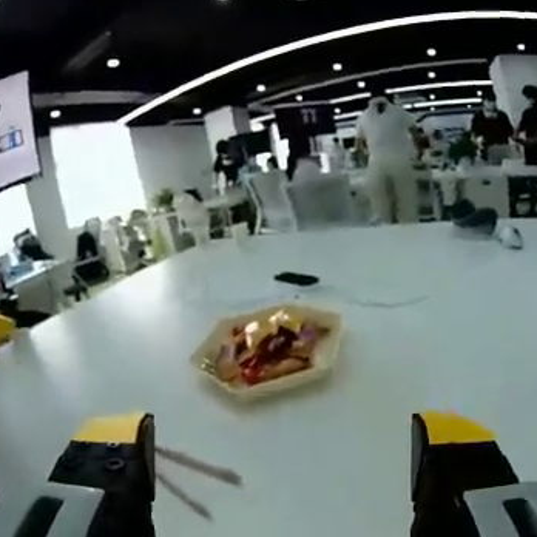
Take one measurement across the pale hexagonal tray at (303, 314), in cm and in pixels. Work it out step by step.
Actual size ≈ 20.3 cm
Opposite edges: (197, 370), (341, 333)
Apparent size = sqrt((341 - 197)^2 + (370 - 333)^2) = 149 px
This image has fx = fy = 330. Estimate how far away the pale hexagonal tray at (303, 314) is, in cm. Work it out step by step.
Distance from the camera = focal length * actual size / apparent size = 330 * 20.3 / 149 = 45.0 cm
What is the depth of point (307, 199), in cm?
203.8
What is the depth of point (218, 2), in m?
2.511
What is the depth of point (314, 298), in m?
0.612
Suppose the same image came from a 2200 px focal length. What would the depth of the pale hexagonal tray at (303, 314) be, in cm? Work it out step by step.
Distance from the camera = focal length * actual size / apparent size = 2200 * 20.3 / 149 = 299.7 cm
